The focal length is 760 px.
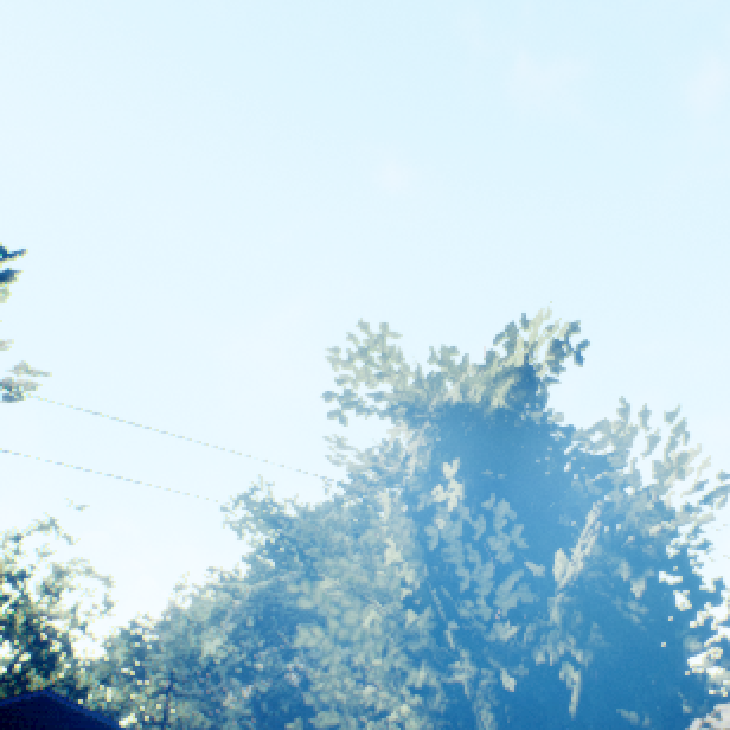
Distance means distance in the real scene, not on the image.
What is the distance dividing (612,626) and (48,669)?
62.8 meters

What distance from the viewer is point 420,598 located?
5890mm

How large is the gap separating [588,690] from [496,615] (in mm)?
845

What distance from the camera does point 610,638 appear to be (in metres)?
5.44

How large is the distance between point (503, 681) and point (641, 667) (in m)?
1.10

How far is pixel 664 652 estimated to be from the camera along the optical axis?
5.07 metres

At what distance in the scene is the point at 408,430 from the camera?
6616mm

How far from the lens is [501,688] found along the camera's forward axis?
5122 millimetres

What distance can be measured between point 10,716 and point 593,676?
24.9 m

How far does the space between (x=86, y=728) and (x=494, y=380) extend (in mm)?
23988

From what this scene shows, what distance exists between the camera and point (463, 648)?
563cm

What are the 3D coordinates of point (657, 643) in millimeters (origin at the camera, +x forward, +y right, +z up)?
(5354, 2281, -2195)

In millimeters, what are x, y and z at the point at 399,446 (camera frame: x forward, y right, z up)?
(6900, 365, -810)

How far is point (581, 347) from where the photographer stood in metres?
7.08

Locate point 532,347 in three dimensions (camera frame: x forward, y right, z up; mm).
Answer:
(7217, 1658, 108)

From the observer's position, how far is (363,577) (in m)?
5.60

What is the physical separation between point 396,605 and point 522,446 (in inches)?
84.3

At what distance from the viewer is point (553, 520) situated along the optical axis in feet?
20.8
